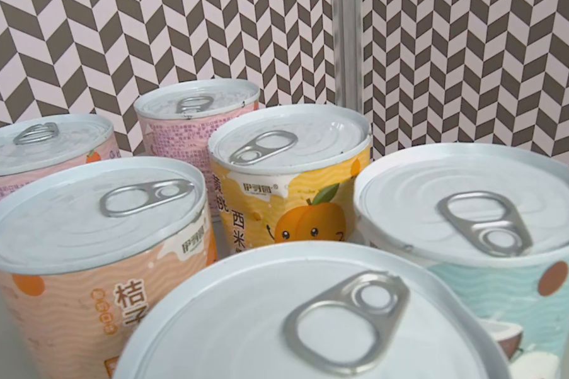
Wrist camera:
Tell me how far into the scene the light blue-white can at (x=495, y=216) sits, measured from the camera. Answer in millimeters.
127

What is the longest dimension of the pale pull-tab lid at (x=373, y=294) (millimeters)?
30

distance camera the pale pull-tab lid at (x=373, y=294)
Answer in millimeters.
99

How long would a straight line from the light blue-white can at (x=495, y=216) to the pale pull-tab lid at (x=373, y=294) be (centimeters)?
5.3

